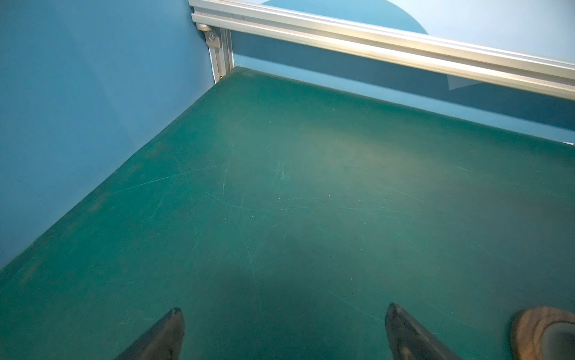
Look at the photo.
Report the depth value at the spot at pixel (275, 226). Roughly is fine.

~19 cm

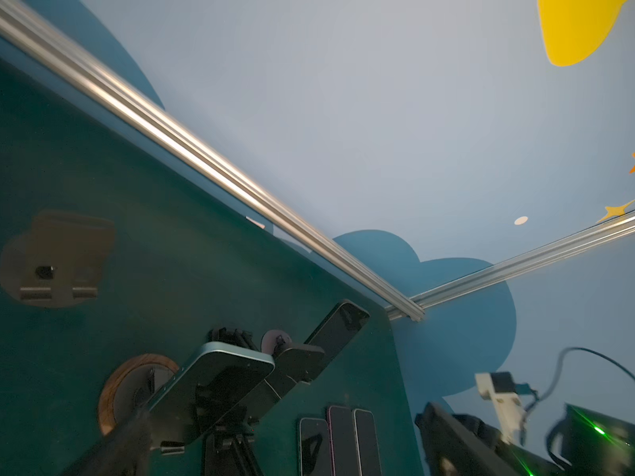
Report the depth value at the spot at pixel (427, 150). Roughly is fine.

~48 cm

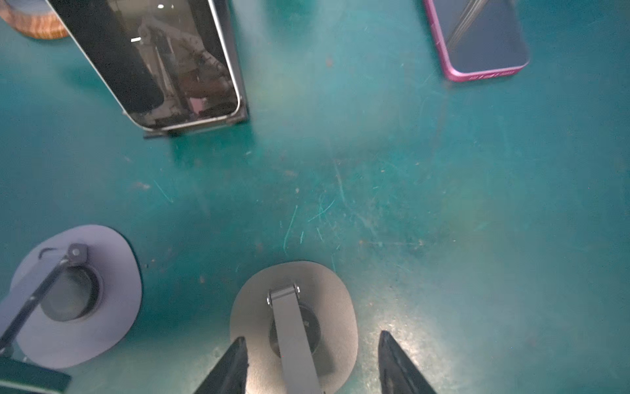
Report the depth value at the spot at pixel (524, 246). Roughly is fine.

~16 cm

